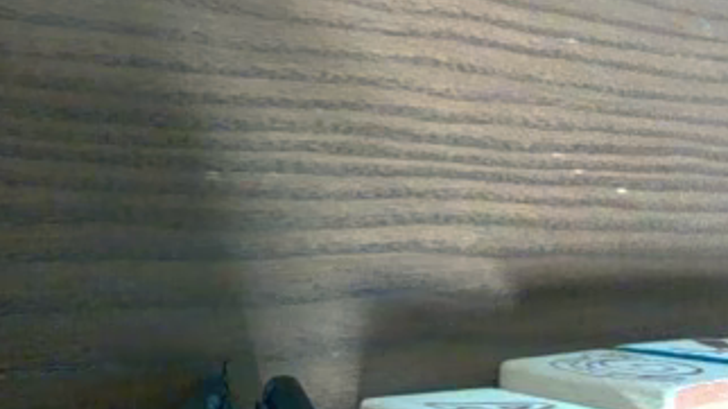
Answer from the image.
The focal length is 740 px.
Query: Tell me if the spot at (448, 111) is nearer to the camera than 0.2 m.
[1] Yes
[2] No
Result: 1
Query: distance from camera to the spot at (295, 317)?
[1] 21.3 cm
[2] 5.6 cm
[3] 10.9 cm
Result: 3
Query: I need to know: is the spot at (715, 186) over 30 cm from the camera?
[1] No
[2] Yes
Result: 1
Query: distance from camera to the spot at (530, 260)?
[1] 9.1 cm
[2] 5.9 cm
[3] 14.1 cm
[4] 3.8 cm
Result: 3
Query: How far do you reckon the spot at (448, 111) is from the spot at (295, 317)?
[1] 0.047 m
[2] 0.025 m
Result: 1
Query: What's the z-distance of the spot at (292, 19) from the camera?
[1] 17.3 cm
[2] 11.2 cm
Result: 2
